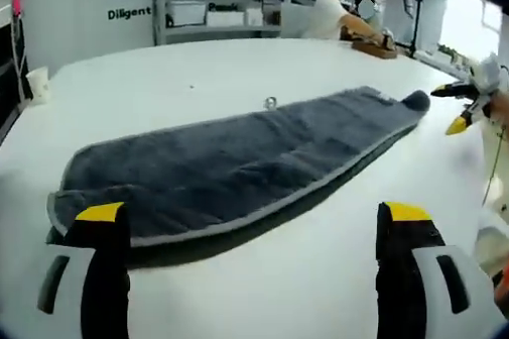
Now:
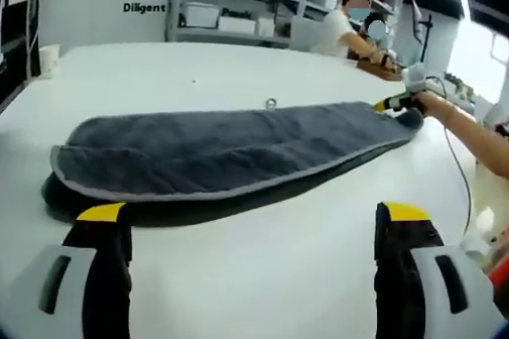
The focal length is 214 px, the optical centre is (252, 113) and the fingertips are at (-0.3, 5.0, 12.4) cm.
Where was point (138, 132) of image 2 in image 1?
[136, 159]
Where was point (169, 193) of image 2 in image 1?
[181, 232]
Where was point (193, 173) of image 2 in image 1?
[203, 202]
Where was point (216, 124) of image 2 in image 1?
[217, 136]
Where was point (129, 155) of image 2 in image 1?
[131, 193]
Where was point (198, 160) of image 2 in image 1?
[205, 187]
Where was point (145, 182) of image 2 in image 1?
[153, 223]
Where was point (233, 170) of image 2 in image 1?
[246, 191]
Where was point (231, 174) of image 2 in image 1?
[245, 197]
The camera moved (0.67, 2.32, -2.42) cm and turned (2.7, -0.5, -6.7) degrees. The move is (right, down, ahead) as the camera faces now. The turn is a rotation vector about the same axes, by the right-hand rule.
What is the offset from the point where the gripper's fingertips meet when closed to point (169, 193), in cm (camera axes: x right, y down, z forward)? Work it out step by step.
In image 1: (181, 232)
Lens distortion: too large to triangulate
Depth ≈ 16.6 cm
Right of the camera ≈ -7.1 cm
Down from the camera ≈ 6.9 cm
Offset = (right, down, depth) - fingertips = (-7.1, 6.9, 16.6) - (-0.3, 5.0, 12.4) = (-6.8, 1.9, 4.2) cm
Between the fingers? no
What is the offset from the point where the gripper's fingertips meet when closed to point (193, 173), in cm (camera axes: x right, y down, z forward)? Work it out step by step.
In image 1: (203, 202)
Lens distortion: too large to triangulate
Depth ≈ 20.0 cm
Right of the camera ≈ -5.8 cm
Down from the camera ≈ 5.9 cm
Offset = (right, down, depth) - fingertips = (-5.8, 5.9, 20.0) - (-0.3, 5.0, 12.4) = (-5.5, 0.9, 7.6) cm
Between the fingers? no
